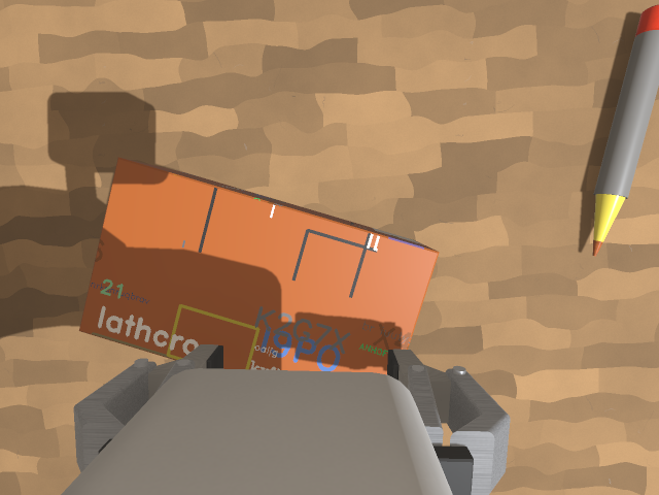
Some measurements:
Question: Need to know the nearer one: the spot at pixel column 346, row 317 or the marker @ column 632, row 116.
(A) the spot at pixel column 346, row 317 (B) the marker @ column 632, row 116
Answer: (A) the spot at pixel column 346, row 317

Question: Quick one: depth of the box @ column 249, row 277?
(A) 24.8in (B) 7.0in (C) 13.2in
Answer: (B) 7.0in

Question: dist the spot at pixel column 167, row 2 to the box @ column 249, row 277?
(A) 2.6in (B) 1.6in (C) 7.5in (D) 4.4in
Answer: (C) 7.5in

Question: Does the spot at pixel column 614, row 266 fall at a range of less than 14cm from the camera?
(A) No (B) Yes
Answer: (A) No

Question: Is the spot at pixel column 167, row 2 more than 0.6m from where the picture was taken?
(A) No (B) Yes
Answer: (A) No

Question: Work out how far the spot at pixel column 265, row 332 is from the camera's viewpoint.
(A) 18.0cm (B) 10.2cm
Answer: (A) 18.0cm

